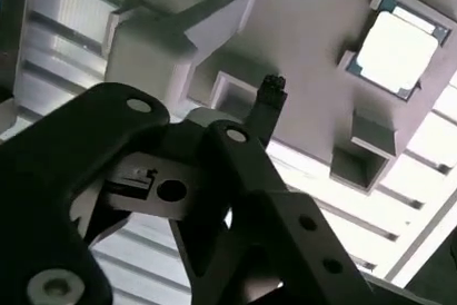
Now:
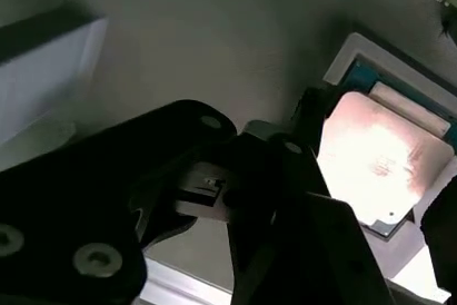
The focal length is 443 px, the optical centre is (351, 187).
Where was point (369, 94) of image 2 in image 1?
[392, 13]
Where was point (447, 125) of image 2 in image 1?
[433, 27]
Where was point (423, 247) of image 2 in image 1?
[429, 116]
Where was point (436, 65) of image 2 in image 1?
out of view
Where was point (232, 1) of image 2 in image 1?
out of view
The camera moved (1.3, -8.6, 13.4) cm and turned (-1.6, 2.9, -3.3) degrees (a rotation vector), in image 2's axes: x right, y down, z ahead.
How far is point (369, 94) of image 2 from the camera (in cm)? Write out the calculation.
Match in image 1: (392, 13)
Lens distortion: small
With the camera's turn undone = (392, 13) rotated by (1.6, -2.9, 3.3) degrees = (380, 1)
Shift in y = 1 - 94 = -93 px
Pixels from centre = 1 - 187 = -186 px
Depth = (focal length × move down - pixels from centre × move ahead) / shift = (443 × (-8.6) - (-186) × 13.4) / (-93) = (-3809.8 - (-2492.4)) / (-93) = -1317.4 / (-93) = 14.2 cm
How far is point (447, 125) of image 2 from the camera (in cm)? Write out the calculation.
Match in image 1: (433, 27)
Lens distortion: small
With the camera's turn undone = (433, 27) rotated by (1.6, -2.9, 3.3) degrees = (420, 19)
Shift in y = 19 - 125 = -106 px
Pixels from centre = 19 - 187 = -168 px
Depth = (focal length × move down - pixels from centre × move ahead) / shift = (443 × (-8.6) - (-168) × 13.4) / (-106) = (-3809.8 - (-2251.2)) / (-106) = -1558.6 / (-106) = 14.7 cm
